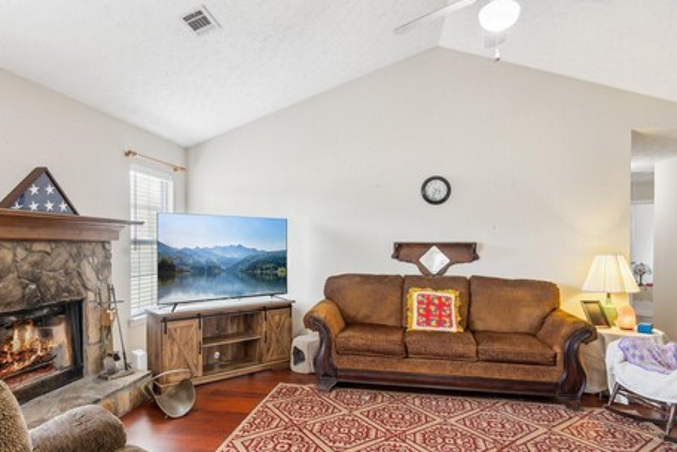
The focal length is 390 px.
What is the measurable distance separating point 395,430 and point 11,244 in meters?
2.78

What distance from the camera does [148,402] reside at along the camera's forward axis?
2.96 metres

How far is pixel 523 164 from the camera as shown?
13.3 ft

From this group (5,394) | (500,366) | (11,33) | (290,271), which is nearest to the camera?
(5,394)

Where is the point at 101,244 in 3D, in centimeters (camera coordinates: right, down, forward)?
(-195, 16, 302)

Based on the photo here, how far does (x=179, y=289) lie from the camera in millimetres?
3362

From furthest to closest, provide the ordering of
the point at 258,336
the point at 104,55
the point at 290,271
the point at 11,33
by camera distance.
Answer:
the point at 290,271, the point at 258,336, the point at 104,55, the point at 11,33

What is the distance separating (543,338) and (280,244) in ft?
8.37

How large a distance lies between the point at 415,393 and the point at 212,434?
1704 mm

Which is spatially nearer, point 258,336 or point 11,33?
point 11,33

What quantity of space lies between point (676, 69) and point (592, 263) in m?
1.69

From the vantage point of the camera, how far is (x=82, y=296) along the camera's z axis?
2.79 metres

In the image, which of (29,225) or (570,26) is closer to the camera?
(29,225)

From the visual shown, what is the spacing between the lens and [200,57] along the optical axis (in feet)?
9.58

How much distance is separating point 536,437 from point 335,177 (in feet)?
9.66

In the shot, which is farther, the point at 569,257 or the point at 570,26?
the point at 569,257

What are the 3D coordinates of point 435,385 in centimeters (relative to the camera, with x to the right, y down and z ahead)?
(80, 135, 324)

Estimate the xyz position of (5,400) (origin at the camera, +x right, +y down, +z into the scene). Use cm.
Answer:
(-60, 31, 63)

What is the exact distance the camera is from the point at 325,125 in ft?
14.4

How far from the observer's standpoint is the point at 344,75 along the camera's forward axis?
4.17m

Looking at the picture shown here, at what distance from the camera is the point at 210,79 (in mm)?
3262

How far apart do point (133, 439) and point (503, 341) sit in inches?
113

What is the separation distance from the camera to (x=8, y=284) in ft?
7.30
